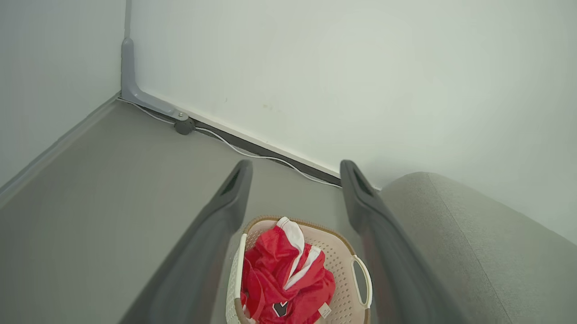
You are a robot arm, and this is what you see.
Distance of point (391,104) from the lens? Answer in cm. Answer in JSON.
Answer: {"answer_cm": 64.7}
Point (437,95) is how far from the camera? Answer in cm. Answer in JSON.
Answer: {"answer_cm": 62.1}
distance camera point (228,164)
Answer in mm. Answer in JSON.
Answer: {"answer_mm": 683}
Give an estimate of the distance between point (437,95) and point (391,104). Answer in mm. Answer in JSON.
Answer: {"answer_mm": 126}
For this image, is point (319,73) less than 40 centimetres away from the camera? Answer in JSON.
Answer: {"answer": false}
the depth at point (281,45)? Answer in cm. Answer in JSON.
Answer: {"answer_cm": 54.7}
